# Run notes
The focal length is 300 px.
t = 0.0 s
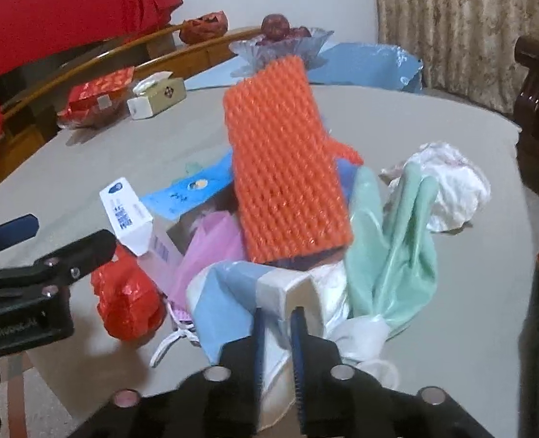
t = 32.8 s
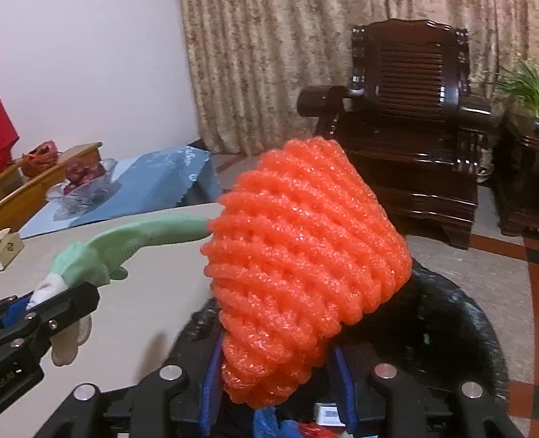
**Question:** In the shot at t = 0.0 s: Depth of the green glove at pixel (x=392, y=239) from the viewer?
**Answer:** 158mm

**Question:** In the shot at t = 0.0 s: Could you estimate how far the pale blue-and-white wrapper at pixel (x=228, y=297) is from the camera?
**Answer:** 144mm

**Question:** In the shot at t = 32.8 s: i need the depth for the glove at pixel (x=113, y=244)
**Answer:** 160mm

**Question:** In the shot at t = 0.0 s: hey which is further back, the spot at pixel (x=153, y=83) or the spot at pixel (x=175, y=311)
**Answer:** The spot at pixel (x=153, y=83)

